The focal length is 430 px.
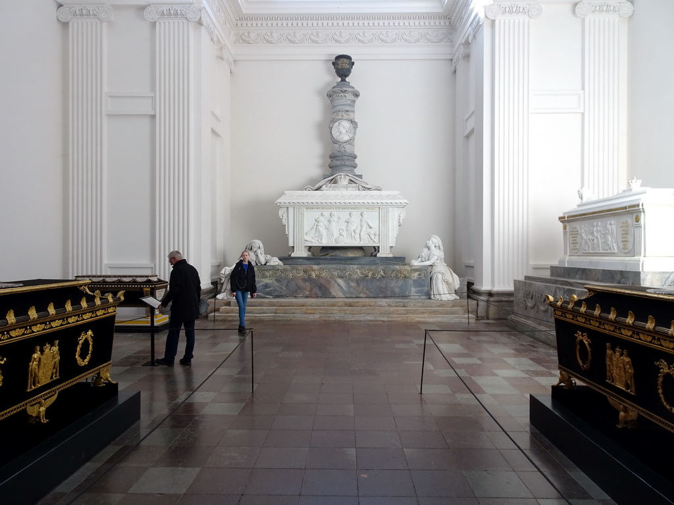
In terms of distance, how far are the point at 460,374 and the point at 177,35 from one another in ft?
29.3

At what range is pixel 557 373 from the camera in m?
5.13

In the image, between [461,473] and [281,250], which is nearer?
[461,473]

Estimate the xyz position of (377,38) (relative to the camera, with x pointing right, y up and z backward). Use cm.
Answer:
(118, 626, -1249)

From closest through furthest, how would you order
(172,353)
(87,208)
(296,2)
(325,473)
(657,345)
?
(657,345) → (325,473) → (172,353) → (87,208) → (296,2)

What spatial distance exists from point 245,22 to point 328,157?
14.9 ft

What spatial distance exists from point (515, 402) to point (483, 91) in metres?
7.56

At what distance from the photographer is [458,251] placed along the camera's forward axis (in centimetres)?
1219

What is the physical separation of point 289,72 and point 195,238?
6.17 metres

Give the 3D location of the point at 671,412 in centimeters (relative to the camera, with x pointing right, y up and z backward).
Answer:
(170, -81, -217)

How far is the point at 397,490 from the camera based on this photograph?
2.62m

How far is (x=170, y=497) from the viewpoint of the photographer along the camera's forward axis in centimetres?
254

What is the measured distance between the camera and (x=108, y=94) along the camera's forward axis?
9367mm

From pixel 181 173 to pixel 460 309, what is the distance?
6735mm

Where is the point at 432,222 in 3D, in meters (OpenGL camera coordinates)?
(2.81, 0.88, -12.62)

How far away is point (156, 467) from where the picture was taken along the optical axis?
114 inches

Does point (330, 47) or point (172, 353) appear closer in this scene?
point (172, 353)

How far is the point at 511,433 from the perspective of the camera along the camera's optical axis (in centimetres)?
345

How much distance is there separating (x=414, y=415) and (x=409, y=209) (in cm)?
935

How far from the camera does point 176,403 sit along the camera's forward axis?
4.11 meters

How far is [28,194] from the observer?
27.1ft

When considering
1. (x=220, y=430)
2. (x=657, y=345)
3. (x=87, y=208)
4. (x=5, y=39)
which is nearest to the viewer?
(x=657, y=345)

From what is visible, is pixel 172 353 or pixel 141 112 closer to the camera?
pixel 172 353
